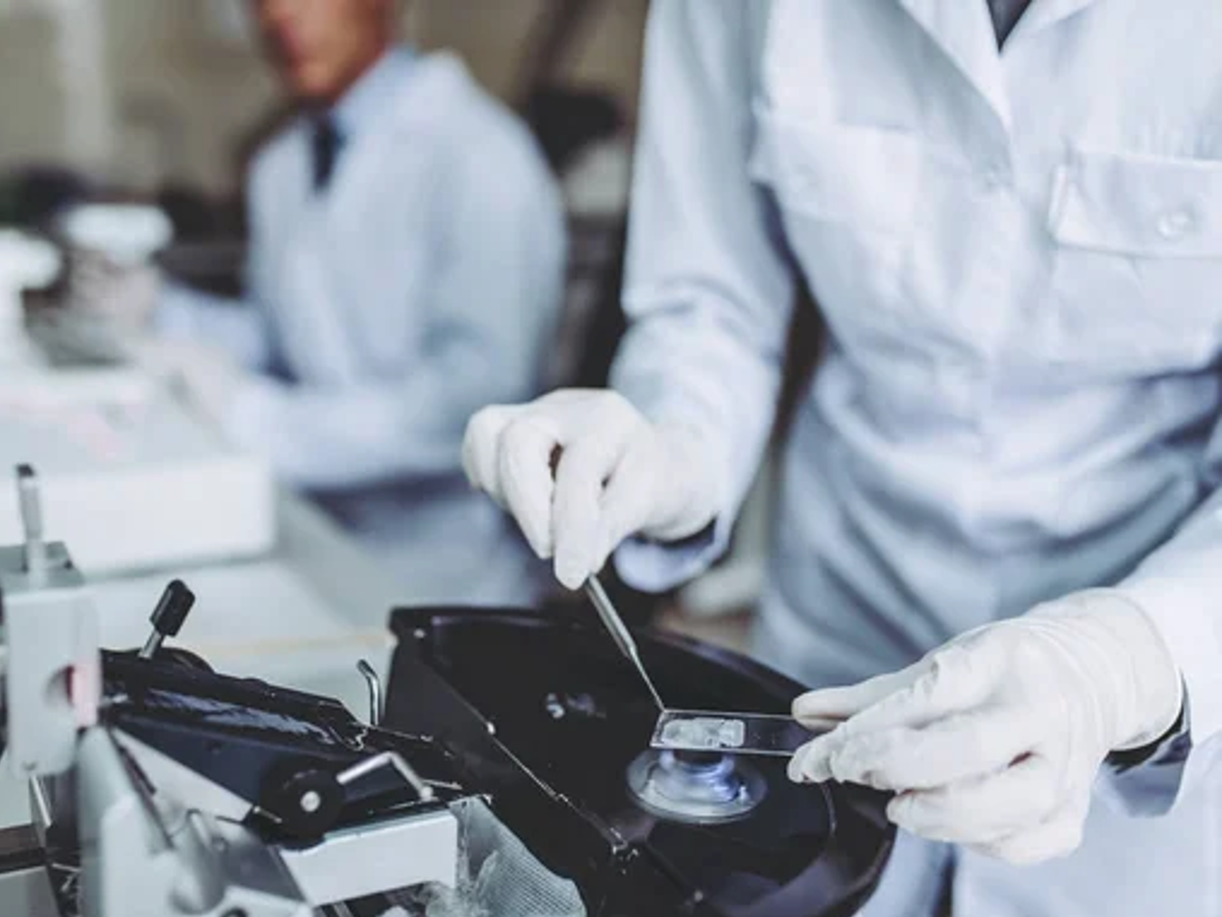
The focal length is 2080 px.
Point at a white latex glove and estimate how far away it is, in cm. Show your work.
Pixel: (999, 728)
Edges: (792, 776), (1177, 675)
Apparent span = sqrt((1177 - 792)^2 + (776 - 675)^2) = 398 px
Real span ≈ 17.4 cm
Distance from the camera = focal length * real span / apparent span = 2080 * 17.4 / 398 = 90.9 cm
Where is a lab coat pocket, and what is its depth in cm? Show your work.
Pixel: (843, 210)
Edges: (811, 121), (886, 330)
Apparent span = sqrt((886 - 811)^2 + (330 - 121)^2) = 222 px
Real span ≈ 12.8 cm
Distance from the camera = focal length * real span / apparent span = 2080 * 12.8 / 222 = 119.9 cm
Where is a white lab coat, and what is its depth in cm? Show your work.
Pixel: (395, 323)
Edges: (405, 598), (424, 58)
Apparent span = sqrt((424 - 405)^2 + (598 - 58)^2) = 540 px
Real span ≈ 56.5 cm
Distance from the camera = focal length * real span / apparent span = 2080 * 56.5 / 540 = 217.6 cm
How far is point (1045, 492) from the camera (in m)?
1.197
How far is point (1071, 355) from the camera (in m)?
1.149
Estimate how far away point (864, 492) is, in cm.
131.5
